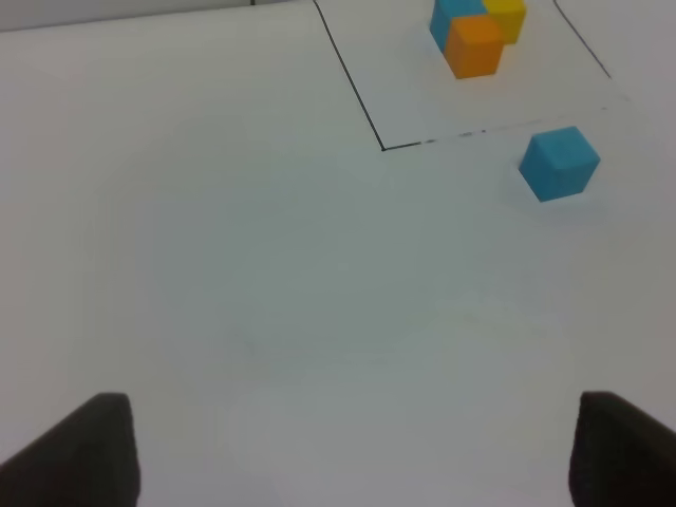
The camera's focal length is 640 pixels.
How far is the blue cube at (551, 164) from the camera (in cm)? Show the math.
True span: about 5.9 cm
Opposite edges: (521, 172), (596, 154)
Apparent span = sqrt((596 - 521)^2 + (172 - 154)^2) = 77 px
Distance from the camera = focal length * true span / apparent span = 640 * 5.9 / 77 = 49.0 cm
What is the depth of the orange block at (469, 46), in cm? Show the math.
True span: about 5.5 cm
Opposite edges: (445, 49), (504, 43)
Apparent span = sqrt((504 - 445)^2 + (49 - 43)^2) = 59 px
Distance from the camera = focal length * true span / apparent span = 640 * 5.5 / 59 = 59.7 cm
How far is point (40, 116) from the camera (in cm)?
54.4
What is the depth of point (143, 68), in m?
0.585
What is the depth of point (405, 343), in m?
0.436
